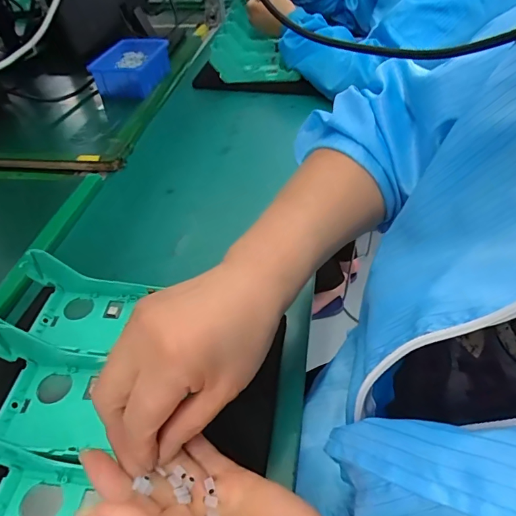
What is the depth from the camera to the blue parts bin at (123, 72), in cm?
75.0
